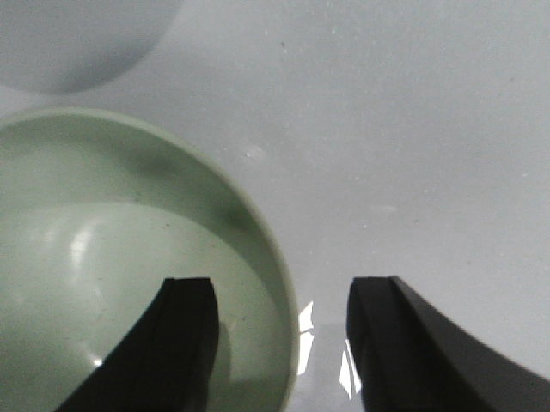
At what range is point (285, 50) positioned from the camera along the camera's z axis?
181 millimetres

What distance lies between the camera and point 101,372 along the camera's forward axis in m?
0.079

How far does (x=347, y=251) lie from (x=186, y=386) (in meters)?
0.121

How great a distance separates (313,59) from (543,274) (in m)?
0.133

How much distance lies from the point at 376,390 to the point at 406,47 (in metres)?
0.139

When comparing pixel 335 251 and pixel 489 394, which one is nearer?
pixel 489 394

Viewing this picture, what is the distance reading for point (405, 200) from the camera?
18.2 cm

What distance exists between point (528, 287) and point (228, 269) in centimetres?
12.7

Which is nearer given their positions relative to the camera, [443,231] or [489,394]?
[489,394]

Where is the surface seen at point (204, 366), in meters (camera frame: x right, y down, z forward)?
(-0.015, 0.037, 0.092)

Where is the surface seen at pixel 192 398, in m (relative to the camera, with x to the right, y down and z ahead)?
(-0.015, 0.039, 0.081)

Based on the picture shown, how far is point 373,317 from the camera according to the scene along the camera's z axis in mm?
97

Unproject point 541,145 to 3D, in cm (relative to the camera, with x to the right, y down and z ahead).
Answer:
(11.0, -2.1, 17.4)

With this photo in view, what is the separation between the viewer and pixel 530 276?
0.180 meters

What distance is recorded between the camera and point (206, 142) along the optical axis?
189 millimetres

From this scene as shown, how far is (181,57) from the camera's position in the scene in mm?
186

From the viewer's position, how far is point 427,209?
0.596 ft

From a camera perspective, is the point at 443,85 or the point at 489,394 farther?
the point at 443,85

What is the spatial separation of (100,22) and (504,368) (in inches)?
7.63

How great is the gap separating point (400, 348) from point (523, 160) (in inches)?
4.96

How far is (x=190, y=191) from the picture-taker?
6.87 inches
